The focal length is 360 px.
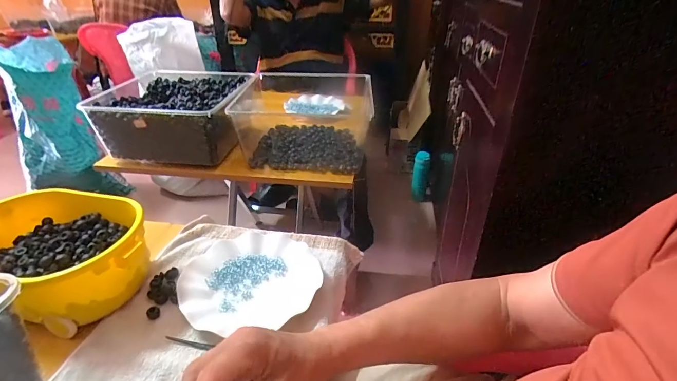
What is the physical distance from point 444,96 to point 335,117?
0.715 metres

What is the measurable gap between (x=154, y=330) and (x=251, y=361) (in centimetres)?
22.1

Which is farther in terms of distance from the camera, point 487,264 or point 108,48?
point 108,48

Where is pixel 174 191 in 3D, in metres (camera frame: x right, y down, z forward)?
(-0.725, 0.003, 1.600)

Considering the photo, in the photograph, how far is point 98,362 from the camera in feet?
1.347

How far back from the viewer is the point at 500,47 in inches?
24.86

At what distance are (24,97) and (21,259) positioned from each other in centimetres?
106.5

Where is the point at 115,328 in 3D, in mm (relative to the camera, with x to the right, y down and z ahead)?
(-274, 170, 446)

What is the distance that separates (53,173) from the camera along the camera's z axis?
141.0 centimetres

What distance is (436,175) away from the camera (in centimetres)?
165.2

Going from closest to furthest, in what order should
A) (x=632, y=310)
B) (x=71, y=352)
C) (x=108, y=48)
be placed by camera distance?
(x=632, y=310), (x=71, y=352), (x=108, y=48)

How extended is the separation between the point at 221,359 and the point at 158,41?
1325mm

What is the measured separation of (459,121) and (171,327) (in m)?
0.714

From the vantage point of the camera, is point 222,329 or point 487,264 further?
point 487,264

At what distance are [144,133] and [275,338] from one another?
0.628m

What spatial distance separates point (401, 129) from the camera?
1772 mm

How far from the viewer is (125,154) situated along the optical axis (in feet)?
2.658

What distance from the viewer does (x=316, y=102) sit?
118.6cm

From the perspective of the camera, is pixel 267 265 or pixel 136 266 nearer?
pixel 136 266

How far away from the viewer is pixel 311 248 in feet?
1.771

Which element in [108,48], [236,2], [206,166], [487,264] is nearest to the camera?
[487,264]

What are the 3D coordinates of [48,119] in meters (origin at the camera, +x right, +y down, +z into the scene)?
(-1.020, -0.250, 1.272)

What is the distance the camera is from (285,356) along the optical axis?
311mm
